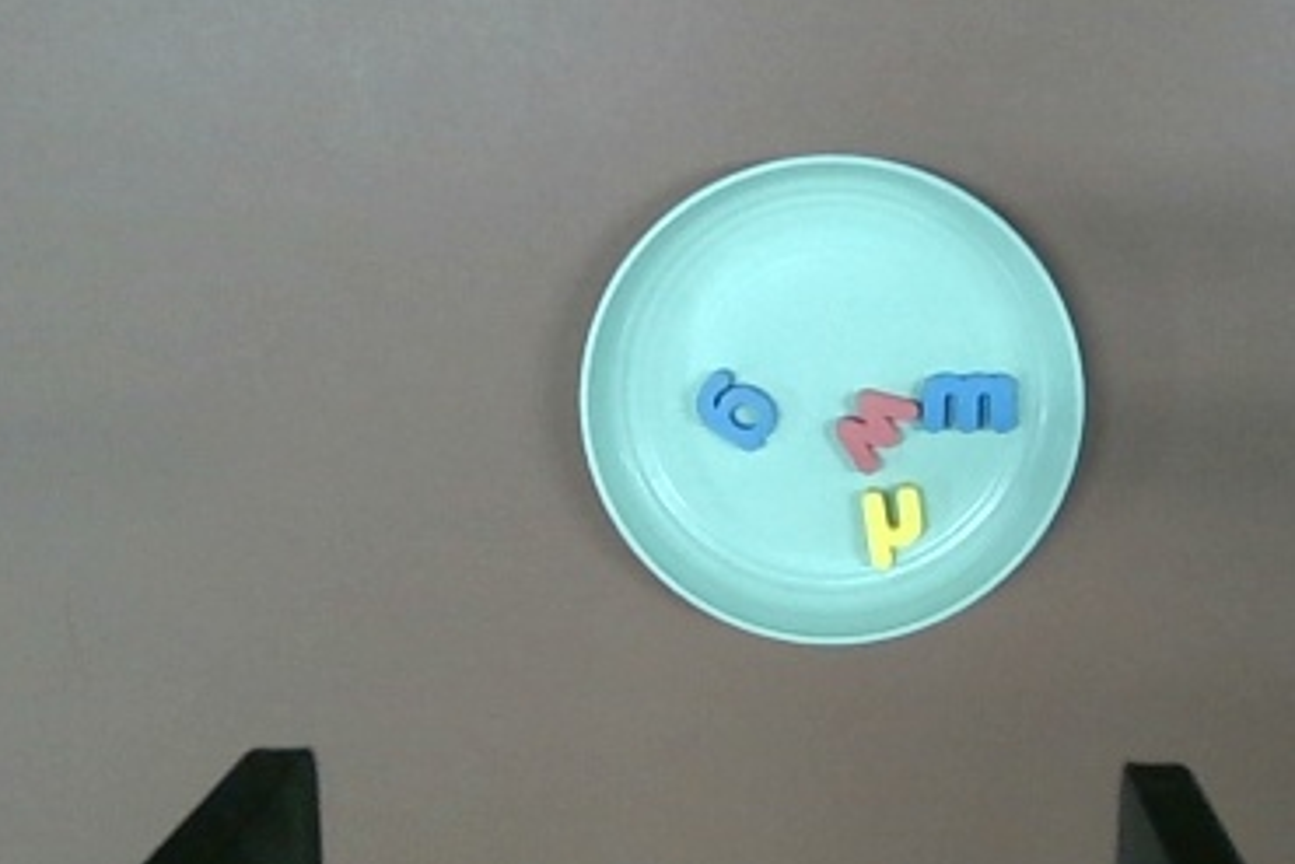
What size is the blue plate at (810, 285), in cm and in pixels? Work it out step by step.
Physical span ≈ 19.9 cm
Edge pixels: (582, 400), (1083, 400)
Span in the image = 1083 - 582 = 501 px
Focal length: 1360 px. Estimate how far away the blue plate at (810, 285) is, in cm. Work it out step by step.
Distance = focal length * physical span / span in the image = 1360 * 19.9 / 501 = 54.0 cm
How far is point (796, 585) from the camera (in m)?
0.567
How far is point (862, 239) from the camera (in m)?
0.548
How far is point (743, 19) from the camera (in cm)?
53.9
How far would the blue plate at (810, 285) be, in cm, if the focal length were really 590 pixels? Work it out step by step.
Distance = focal length * physical span / span in the image = 590 * 19.9 / 501 = 23.4 cm
